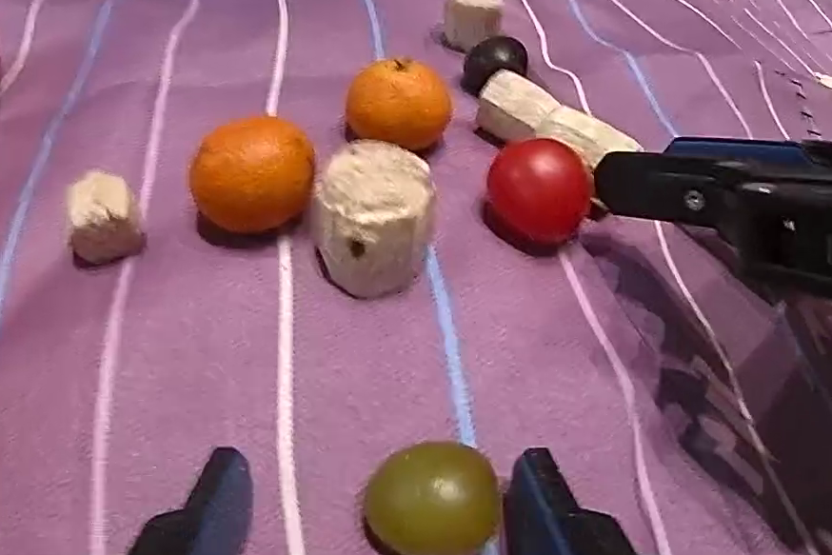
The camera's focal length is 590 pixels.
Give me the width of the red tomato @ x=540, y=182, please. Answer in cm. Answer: The red tomato @ x=540, y=182 has a width of 3.2 cm.
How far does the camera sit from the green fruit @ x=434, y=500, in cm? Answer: The green fruit @ x=434, y=500 appears at a camera distance of 10.9 cm.
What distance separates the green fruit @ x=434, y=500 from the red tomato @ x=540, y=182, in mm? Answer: In the real scene, the green fruit @ x=434, y=500 and the red tomato @ x=540, y=182 are separated by 97 mm, point to point.
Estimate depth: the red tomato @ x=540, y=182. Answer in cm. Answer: From the viewpoint of this photo, the red tomato @ x=540, y=182 is 16.2 cm away.
